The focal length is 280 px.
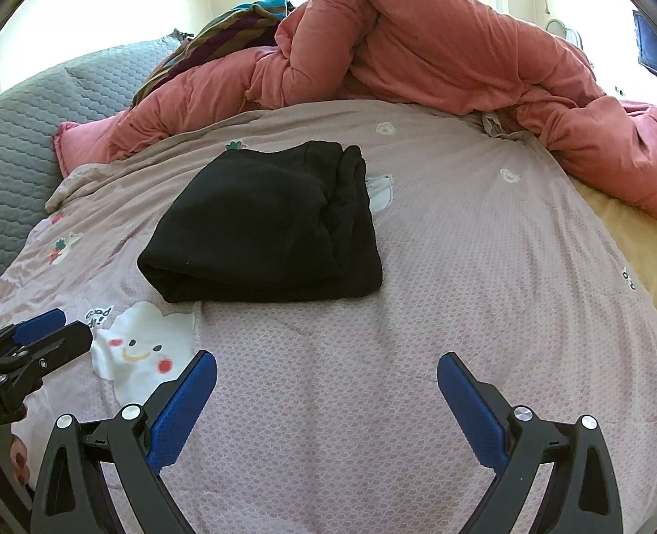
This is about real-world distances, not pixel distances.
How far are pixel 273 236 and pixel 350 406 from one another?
136mm

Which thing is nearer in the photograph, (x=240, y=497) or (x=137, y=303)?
(x=240, y=497)

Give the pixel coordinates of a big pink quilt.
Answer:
(441, 52)

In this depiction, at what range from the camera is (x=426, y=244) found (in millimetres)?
234

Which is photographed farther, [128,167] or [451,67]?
[128,167]

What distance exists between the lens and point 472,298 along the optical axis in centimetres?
18.0

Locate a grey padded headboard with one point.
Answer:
[12,137]

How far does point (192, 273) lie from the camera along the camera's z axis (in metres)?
0.199

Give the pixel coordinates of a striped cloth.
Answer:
[222, 34]

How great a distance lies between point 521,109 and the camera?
13.98 inches

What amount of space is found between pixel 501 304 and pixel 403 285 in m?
0.077

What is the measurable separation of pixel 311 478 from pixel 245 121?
0.628 meters

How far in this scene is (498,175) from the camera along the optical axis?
0.308 metres

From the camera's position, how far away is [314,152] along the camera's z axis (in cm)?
30.0

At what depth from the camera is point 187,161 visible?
475mm

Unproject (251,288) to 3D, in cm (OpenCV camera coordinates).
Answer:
(-5.9, 1.7, 20.6)

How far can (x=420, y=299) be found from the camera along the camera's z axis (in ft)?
0.615

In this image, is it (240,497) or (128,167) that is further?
(128,167)

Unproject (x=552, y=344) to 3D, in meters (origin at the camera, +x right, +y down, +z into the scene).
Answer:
(0.152, 0.050, 0.135)

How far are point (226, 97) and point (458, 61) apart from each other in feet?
1.597
